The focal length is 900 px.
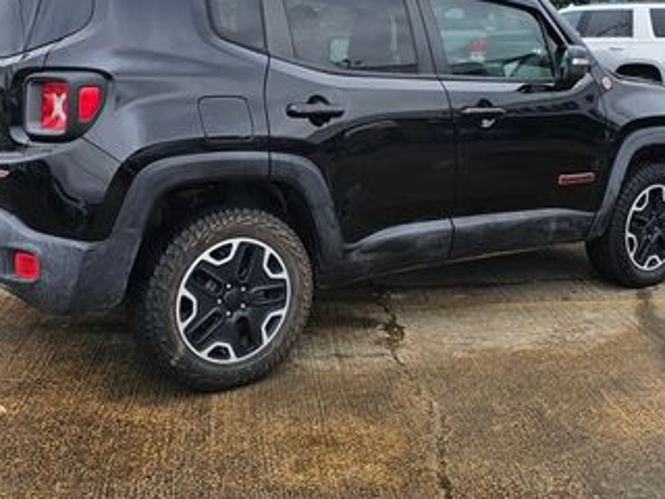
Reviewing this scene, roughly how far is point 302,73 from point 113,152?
0.91 metres

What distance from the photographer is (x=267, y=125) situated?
377cm

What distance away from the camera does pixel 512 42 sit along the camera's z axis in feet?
15.5

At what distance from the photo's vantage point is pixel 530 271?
5.77 meters

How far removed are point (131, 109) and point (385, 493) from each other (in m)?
1.72

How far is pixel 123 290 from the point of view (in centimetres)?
363

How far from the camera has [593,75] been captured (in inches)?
195

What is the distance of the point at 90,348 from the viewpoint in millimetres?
4405

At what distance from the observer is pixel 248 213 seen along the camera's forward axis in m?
3.83

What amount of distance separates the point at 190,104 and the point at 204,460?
1371 millimetres

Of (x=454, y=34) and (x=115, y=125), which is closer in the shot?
(x=115, y=125)

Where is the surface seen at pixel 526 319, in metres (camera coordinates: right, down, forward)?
(1.06, 0.38, 4.85)

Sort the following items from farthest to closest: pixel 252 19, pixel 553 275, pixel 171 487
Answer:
pixel 553 275, pixel 252 19, pixel 171 487

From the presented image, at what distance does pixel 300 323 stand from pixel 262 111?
95 cm

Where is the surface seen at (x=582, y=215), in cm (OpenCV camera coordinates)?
(141, -19, 498)

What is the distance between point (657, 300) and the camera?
17.1 ft

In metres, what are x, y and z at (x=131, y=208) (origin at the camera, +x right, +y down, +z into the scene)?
(-0.78, -0.16, 3.54)

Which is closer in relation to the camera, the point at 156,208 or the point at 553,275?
the point at 156,208

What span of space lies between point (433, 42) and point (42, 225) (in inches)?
79.8

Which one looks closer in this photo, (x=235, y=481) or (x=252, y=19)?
(x=235, y=481)

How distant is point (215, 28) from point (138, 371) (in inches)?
62.0

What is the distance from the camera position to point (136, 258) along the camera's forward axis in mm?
3705

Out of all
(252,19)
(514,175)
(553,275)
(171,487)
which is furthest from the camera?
(553,275)
